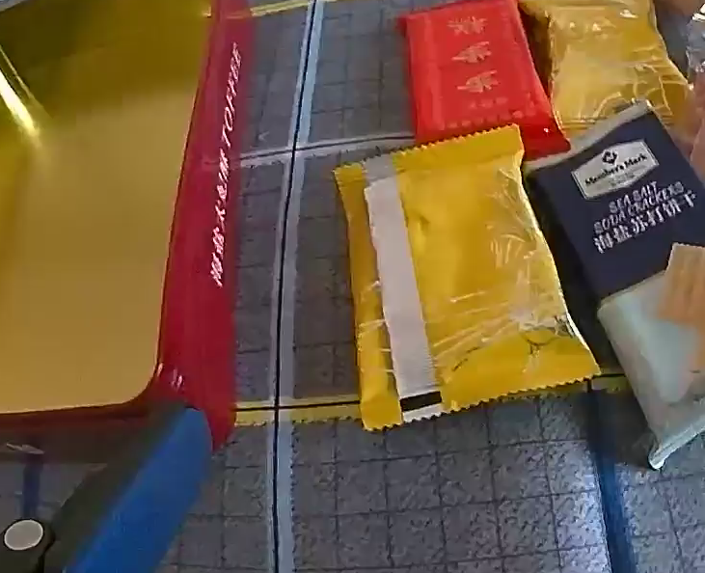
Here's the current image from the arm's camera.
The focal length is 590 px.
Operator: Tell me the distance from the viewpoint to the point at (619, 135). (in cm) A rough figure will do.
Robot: ~20 centimeters
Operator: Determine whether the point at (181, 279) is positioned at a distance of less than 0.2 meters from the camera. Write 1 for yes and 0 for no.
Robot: 1
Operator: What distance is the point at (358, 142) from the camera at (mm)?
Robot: ~246 millimeters
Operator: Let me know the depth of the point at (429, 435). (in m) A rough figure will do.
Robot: ~0.18 meters
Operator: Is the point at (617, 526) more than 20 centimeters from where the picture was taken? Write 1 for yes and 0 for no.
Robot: 0
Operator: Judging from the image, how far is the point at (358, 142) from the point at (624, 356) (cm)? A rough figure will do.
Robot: ~14 centimeters
